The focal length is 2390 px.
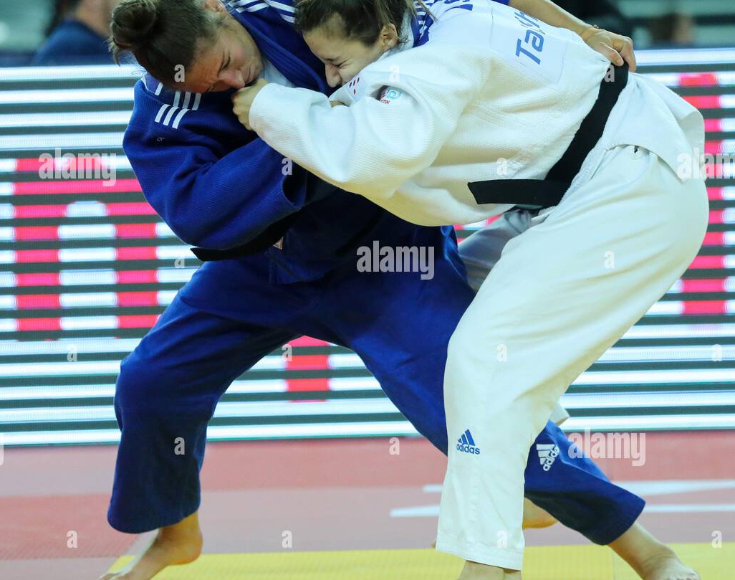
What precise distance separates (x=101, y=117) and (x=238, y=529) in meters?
2.33

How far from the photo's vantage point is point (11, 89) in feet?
29.3

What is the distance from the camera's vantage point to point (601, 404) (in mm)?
8693

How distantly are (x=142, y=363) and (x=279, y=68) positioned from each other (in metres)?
0.88

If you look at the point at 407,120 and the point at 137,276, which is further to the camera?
the point at 137,276

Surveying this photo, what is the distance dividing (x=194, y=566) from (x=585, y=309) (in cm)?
176

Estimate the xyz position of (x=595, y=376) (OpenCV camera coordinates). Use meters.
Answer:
(0.84, 0.32, 8.73)

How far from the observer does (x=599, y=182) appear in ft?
16.6

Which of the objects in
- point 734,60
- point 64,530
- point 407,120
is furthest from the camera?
point 734,60

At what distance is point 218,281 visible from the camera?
223 inches

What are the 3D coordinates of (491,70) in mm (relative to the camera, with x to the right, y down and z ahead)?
(249, -441, 4795)

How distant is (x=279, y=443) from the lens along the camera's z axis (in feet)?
29.2

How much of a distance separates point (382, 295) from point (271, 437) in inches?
138

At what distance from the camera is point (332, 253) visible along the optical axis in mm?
5423

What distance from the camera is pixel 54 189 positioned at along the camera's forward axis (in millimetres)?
8960

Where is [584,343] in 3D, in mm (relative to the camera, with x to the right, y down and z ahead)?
(456, 111, 5003)

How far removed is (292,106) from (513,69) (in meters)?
0.47

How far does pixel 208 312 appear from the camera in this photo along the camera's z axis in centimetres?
565

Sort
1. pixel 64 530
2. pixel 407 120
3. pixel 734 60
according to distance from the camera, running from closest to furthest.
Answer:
pixel 407 120
pixel 64 530
pixel 734 60

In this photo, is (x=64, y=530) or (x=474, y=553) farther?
(x=64, y=530)

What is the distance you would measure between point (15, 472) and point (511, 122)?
152 inches

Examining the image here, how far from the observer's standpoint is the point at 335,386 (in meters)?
8.85

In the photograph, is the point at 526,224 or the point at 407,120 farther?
the point at 526,224
